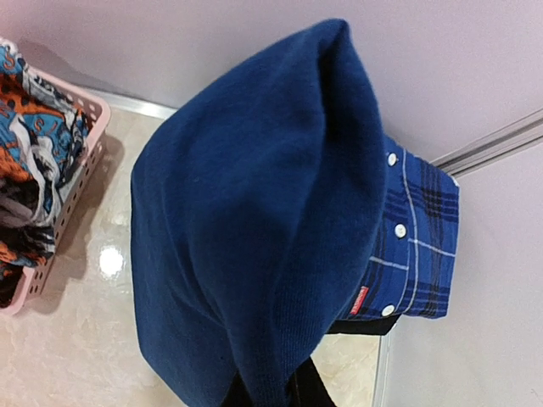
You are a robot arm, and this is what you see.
Question: More than 20 cm between the camera and point (422,187)? Return a boolean.
Answer: true

Question: How far apart are point (358,312) and point (422,187) in real space, point to point (centimetres)? Tell me briefly.
Answer: Close to 18.4 cm.

Question: am i right that point (299,354) is further from camera than point (437,266)
Return a boolean.
Answer: false

Question: Which one is more distant from the lens: point (358,312) or point (219,122)? Answer in a sentence.
Answer: I'd go with point (358,312).

